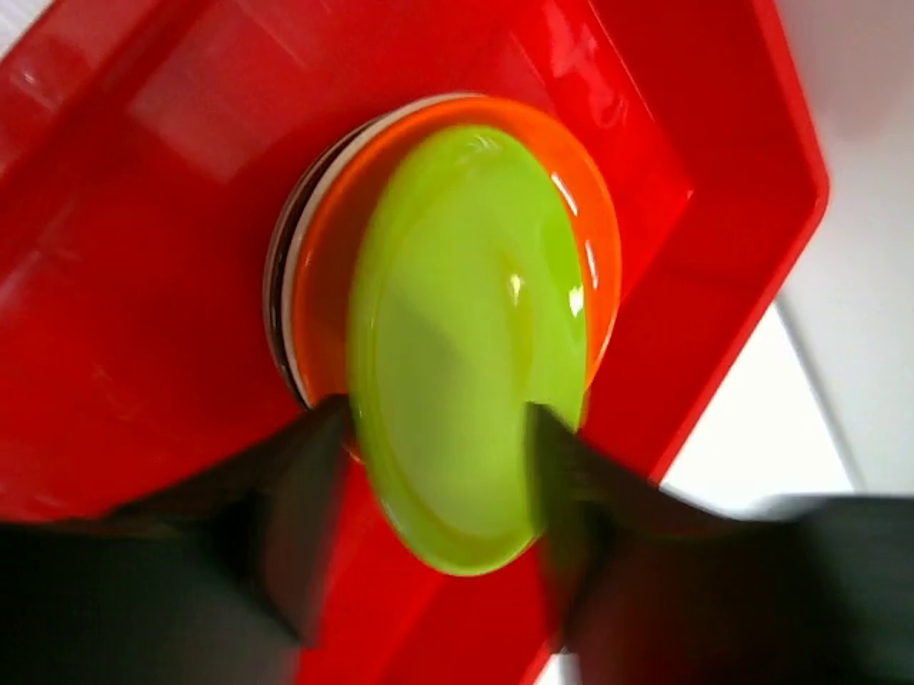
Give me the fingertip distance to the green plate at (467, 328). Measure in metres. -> 0.027
